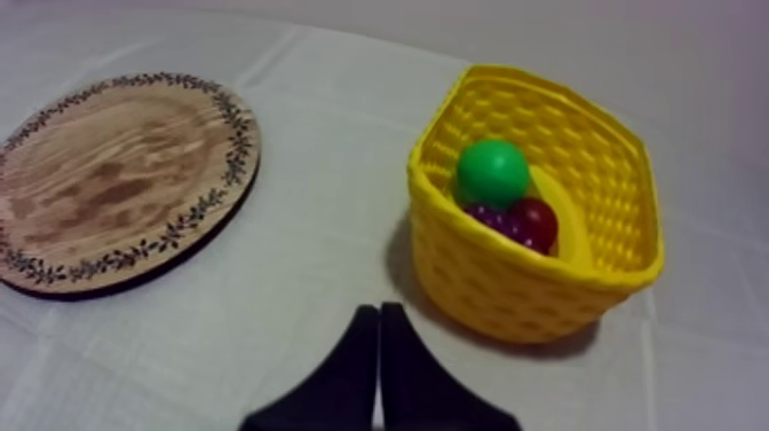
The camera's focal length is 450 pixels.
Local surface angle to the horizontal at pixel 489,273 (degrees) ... 85 deg
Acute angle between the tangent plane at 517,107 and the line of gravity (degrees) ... 6 deg
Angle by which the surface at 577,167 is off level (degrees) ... 80 deg
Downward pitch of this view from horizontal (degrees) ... 46 deg
